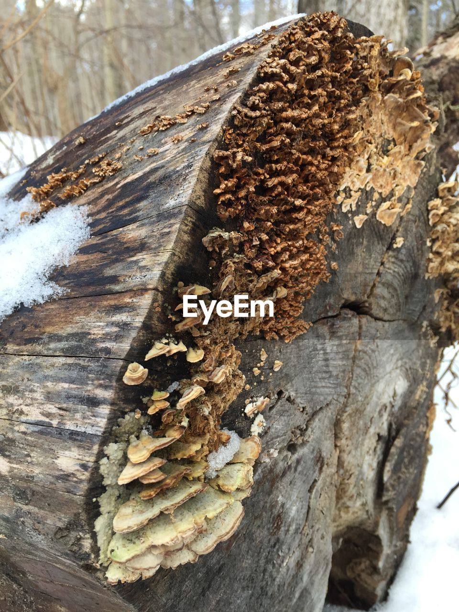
Estimate the true distance between the mushroom cap located at <153, 506> and the bracket fungus cluster located at <262, 180>. I need it in centimeters. Tell me briefly. I'd say 22.2cm.
The snow patch on log located at <223, 454> vs the mushroom cap located at <153, 506>, which is nearer the lens? Tell me briefly. Going with the mushroom cap.
the camera and the bracket fungus cluster located at <262, 180> less than 23cm apart? no
Depth to pixel <75, 459>, please. I need it in centimeters. Tell me briefly. 27.2cm from the camera.
is pixel <353, 150> further away than 19cm from cam yes
How far off is pixel <68, 259> from whoever took this picture in centimeters? Tell me briefly. Approximately 33.9cm.
Could you estimate how far pixel <222, 327> is from the camera in centimeters? Tell me briefly. Depth: 32.6cm.
